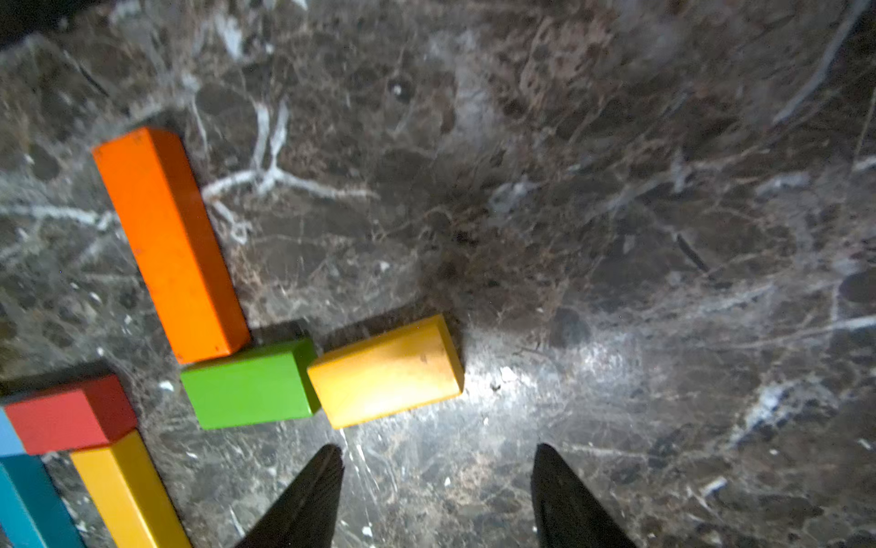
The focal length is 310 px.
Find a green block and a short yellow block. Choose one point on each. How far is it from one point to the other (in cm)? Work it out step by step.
Green block: pixel (251, 387), depth ~ 13.6 cm
Short yellow block: pixel (397, 371), depth ~ 12.2 cm
Gap across the image ~ 6.7 cm
Depth gap = 13.6 - 12.2 = 1.4 cm
Total distance = sqrt(gap across the image**2 + depth gap**2) = sqrt(6.7**2 + 1.4**2) = 6.8 cm
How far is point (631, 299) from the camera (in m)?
0.116
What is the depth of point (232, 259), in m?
0.140
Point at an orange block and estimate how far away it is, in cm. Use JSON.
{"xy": [144, 168], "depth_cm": 12.0}
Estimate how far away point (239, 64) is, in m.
0.119
